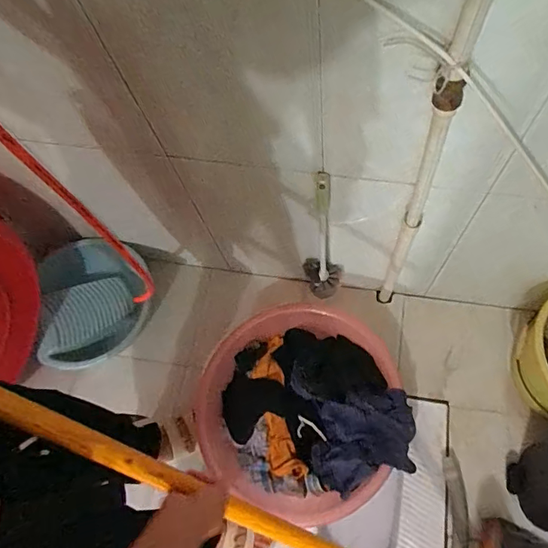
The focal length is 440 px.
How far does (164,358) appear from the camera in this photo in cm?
138.5

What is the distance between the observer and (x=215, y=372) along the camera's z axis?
4.196ft

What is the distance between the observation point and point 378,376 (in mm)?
1148

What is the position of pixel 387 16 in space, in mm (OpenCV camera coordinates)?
(131, -297, 472)

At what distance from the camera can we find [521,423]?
117.6 cm

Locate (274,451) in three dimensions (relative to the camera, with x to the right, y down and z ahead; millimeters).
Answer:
(9, 451, 1171)

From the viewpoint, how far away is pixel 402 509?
3.865ft

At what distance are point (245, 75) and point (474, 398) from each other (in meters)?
1.05

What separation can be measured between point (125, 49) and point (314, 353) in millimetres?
871

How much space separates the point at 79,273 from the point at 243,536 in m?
0.89

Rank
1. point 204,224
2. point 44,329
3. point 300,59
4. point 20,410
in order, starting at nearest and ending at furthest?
point 20,410, point 300,59, point 204,224, point 44,329

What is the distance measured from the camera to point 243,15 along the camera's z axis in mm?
572

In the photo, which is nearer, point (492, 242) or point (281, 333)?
point (492, 242)

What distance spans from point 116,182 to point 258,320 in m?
0.50

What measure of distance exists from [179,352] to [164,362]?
0.05 meters

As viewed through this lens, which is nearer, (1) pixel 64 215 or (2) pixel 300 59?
(2) pixel 300 59

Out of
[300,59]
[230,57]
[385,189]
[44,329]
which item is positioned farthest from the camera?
[44,329]

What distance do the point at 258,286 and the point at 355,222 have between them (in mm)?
571

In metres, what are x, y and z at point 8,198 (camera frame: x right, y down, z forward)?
(-0.705, -0.209, 1.254)

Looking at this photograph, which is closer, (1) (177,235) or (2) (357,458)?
(2) (357,458)

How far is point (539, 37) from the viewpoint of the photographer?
45.8 centimetres

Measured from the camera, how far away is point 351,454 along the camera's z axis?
1096mm

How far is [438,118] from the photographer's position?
0.59 m
